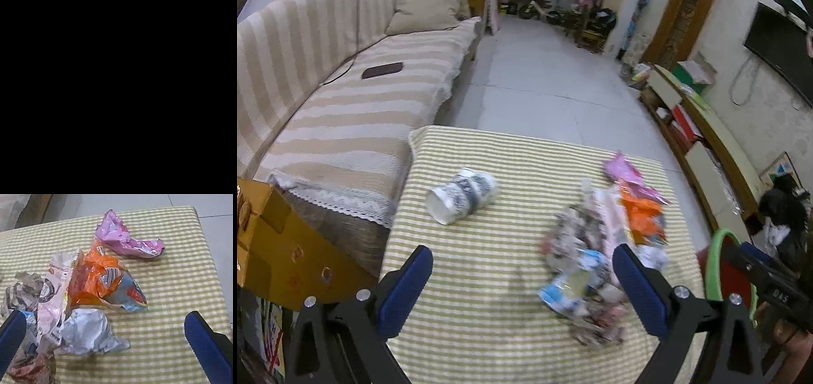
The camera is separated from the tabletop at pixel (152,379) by 232 mm.
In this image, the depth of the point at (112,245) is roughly 331 mm.
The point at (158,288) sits 296 mm from the camera.
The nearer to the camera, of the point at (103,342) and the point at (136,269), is the point at (103,342).
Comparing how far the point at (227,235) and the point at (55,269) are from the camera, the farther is the point at (227,235).
